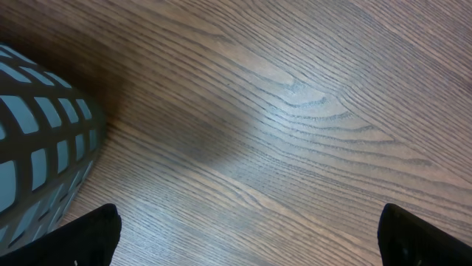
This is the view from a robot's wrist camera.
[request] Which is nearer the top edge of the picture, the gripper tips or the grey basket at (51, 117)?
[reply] the grey basket at (51, 117)
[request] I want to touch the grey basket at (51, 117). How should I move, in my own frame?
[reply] left: 0.106 m, up: 0.021 m, forward: 0.056 m
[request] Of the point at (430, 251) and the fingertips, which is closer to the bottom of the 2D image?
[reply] the point at (430, 251)
